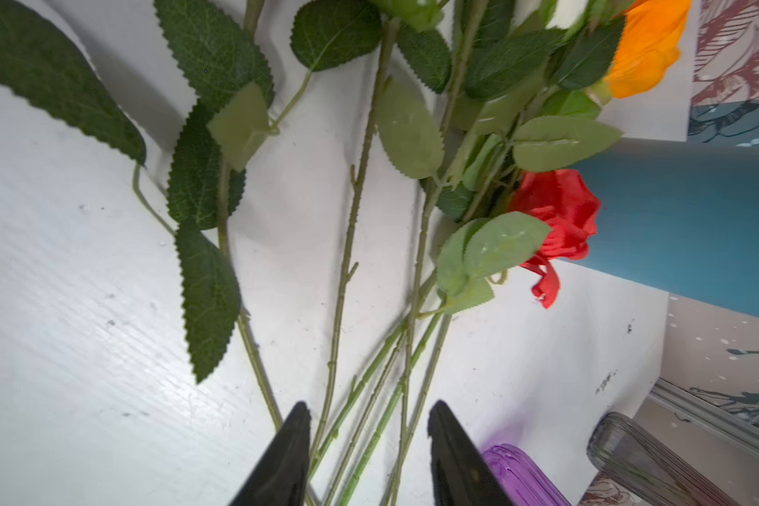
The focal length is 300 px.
If rows were numbered upward starting from the bottom edge, which of the close leaf at pixel (x=210, y=332) or the darker red bloom at pixel (x=554, y=196) would be in a lower-numbered row?
the close leaf
A curtain drawn sideways across the camera's view hides the darker red bloom at pixel (x=554, y=196) sooner than the close leaf at pixel (x=210, y=332). Was it drawn from the left or right?
right
From the camera's view, which side of the close leaf at pixel (x=210, y=332) faces away from the purple vase at pixel (x=536, y=497), left or right, so a sideways reach there won't hit the purple vase at pixel (x=536, y=497)?
left
If the photo were cut vertically halfway between the leaf-screened flower stem at pixel (x=392, y=24) and the darker red bloom at pixel (x=554, y=196), would the leaf-screened flower stem at pixel (x=392, y=24) be on the left or right piece?
left
After mirroring the image left-to-right, which would appear higher, the close leaf at pixel (x=210, y=332) or the darker red bloom at pixel (x=554, y=196)?
the darker red bloom
Under the convention that brightness falls off with distance from the lens in a depth image, which object shows up more brightly, the close leaf at pixel (x=210, y=332) or the purple vase at pixel (x=536, y=497)?
the close leaf
